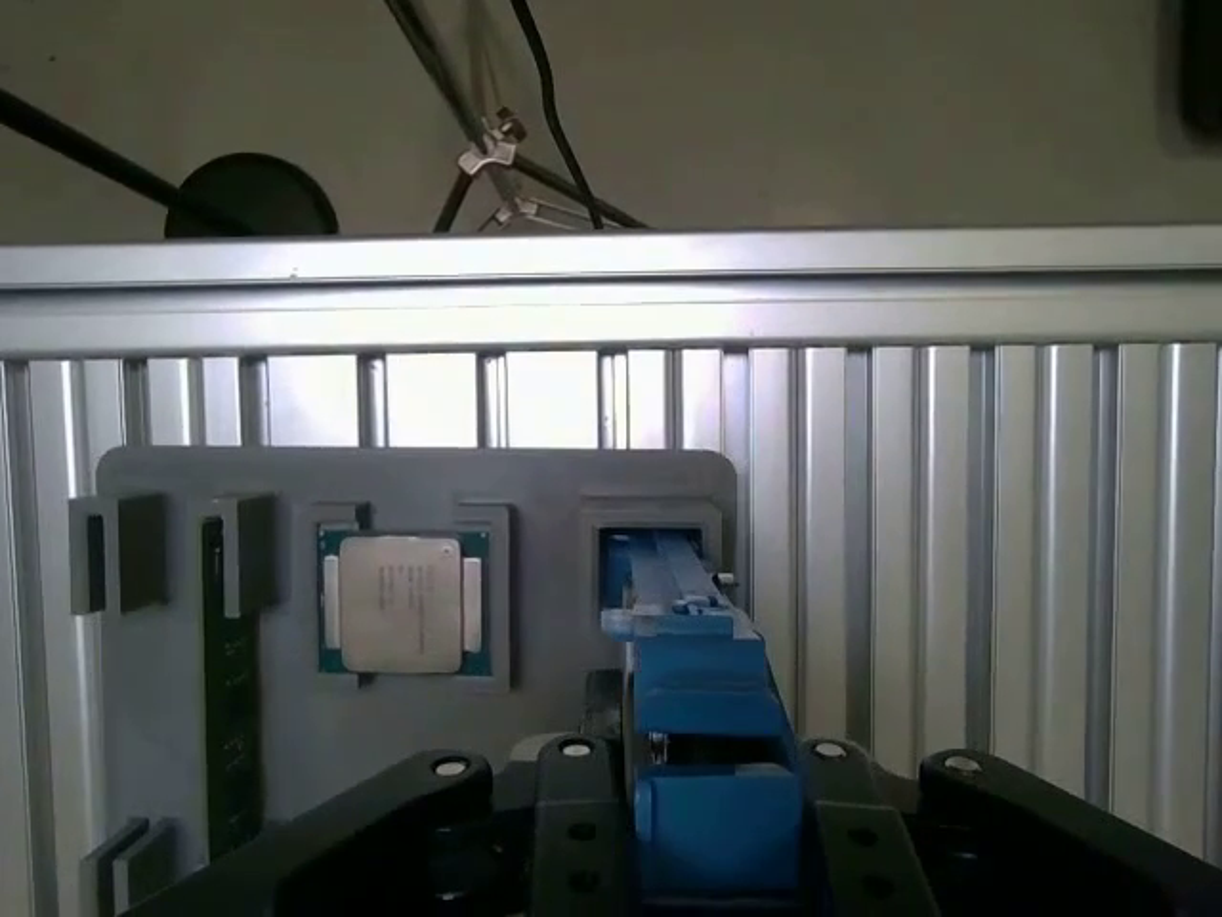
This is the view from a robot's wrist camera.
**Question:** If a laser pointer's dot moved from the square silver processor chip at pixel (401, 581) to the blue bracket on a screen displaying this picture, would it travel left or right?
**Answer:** Right.

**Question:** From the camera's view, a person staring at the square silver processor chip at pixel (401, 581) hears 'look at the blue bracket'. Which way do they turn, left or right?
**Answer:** Right.

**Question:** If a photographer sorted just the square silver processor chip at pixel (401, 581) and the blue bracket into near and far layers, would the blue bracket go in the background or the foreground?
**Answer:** The foreground.

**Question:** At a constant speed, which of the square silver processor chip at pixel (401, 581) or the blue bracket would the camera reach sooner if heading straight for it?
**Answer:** The blue bracket.

